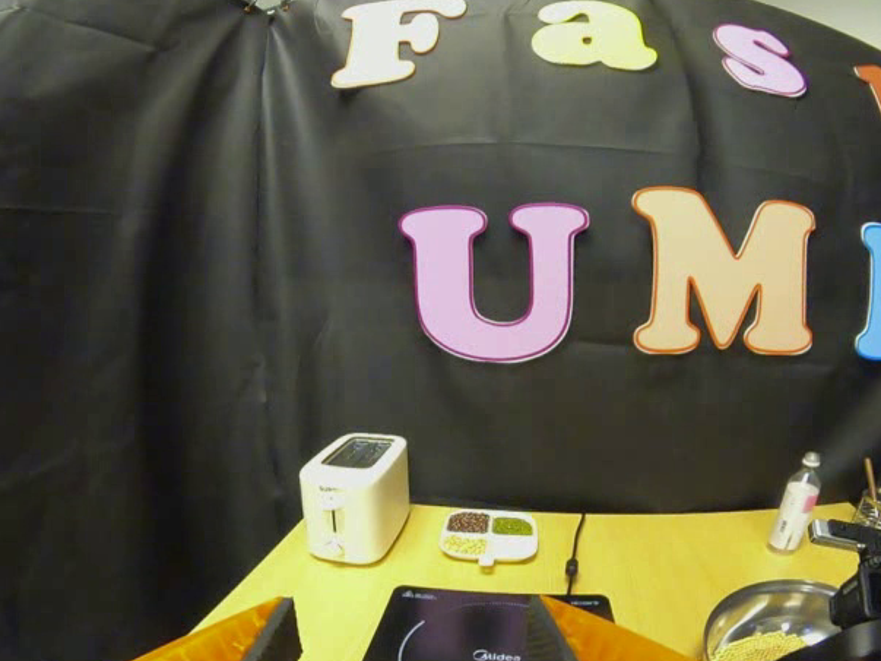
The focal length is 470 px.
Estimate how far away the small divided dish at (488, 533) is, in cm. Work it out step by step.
True span ≈ 16.0 cm
Edge pixels: (440, 538), (538, 538)
Apparent span = 538 − 440 = 98 px
Distance = focal length × true span / apparent span = 470 × 16.0 / 98 = 76.7 cm
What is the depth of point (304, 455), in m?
0.92
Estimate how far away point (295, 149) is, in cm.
78.5
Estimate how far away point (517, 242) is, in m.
0.73
